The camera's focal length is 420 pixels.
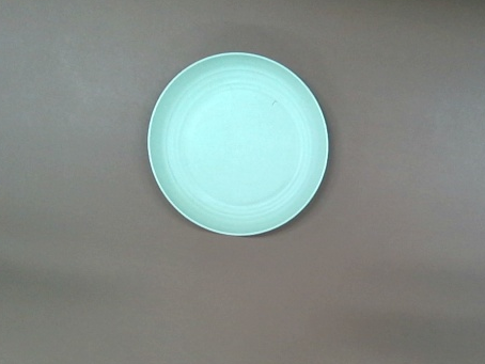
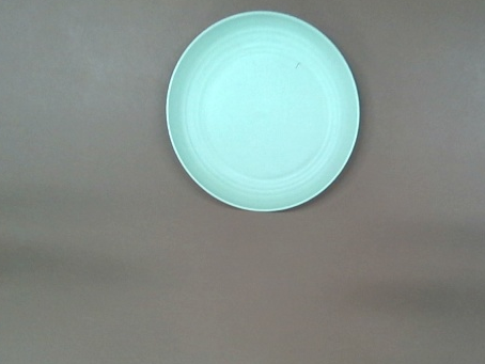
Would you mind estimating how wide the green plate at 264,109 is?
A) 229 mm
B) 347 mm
A)
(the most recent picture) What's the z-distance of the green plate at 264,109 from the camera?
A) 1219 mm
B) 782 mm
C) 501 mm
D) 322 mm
C)
